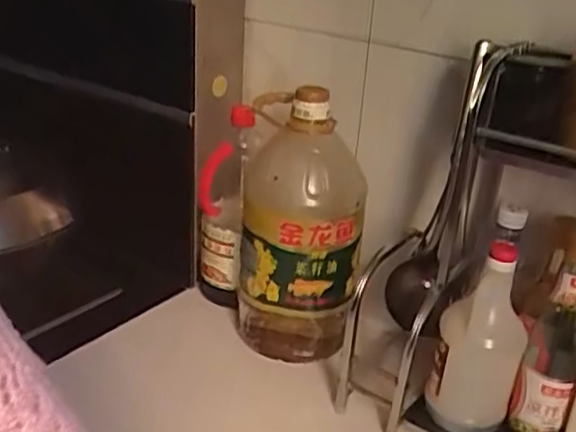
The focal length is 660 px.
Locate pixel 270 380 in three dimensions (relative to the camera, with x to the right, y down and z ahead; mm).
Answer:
(-24, 217, 867)

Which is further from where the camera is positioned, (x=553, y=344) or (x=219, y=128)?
(x=219, y=128)

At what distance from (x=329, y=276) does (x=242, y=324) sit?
153 millimetres

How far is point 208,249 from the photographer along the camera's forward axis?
0.936 meters

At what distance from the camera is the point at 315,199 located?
2.488 ft

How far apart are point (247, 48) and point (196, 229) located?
26.9 cm

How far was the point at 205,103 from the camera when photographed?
2.929 feet

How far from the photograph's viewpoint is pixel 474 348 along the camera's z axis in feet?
2.290

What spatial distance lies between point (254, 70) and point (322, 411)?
0.488 meters

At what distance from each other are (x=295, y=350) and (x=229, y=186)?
0.239 meters

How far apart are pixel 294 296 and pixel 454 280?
19.3cm

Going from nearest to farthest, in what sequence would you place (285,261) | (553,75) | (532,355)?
1. (553,75)
2. (532,355)
3. (285,261)

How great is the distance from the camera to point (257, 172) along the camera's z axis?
0.863 metres

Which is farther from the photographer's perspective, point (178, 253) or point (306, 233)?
point (178, 253)

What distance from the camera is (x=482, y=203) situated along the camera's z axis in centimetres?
73.6

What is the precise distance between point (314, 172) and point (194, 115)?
0.690ft

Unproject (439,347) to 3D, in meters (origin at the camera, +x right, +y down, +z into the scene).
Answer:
(0.161, 0.139, 0.696)

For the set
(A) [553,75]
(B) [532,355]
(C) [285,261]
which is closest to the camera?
(A) [553,75]

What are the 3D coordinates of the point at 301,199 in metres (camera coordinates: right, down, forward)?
(0.016, -0.019, 0.758)

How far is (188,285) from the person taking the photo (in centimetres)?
98.9

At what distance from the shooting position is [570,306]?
0.646m

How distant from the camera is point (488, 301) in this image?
68.6 centimetres

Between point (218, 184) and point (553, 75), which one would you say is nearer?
point (553, 75)
